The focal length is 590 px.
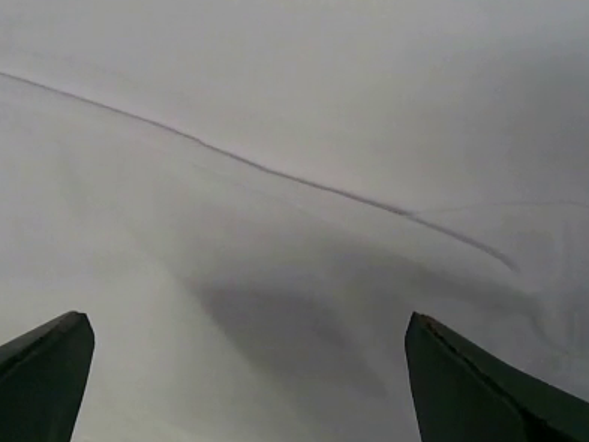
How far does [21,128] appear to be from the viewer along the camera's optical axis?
0.222 m

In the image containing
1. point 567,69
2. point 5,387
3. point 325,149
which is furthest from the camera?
point 325,149

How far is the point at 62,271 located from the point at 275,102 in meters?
0.116

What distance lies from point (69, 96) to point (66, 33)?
2.1 cm

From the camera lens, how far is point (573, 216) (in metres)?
0.159

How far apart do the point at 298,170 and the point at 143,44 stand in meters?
0.067

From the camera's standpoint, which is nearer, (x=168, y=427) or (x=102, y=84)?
(x=102, y=84)

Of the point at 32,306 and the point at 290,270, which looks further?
the point at 32,306

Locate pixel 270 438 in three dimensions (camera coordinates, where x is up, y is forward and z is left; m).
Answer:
(-0.082, 0.215, 0.009)

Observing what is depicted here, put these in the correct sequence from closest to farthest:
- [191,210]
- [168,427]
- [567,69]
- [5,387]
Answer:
1. [5,387]
2. [567,69]
3. [191,210]
4. [168,427]

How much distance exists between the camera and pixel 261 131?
18.6 centimetres

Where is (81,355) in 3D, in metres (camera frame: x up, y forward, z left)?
(-0.033, 0.140, 0.052)

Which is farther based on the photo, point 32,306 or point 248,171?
point 32,306

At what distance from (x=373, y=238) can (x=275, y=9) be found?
0.074m

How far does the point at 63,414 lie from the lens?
12.6cm

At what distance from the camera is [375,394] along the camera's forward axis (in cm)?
19.4

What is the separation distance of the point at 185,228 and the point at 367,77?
81 mm

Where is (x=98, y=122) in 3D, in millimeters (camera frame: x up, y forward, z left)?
(35, 208, 70)

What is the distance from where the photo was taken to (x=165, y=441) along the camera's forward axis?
235 mm

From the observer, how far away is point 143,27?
193 mm

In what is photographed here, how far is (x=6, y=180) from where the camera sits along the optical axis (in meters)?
0.231

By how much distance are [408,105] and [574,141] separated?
0.044 m

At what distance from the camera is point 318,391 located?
7.95 inches
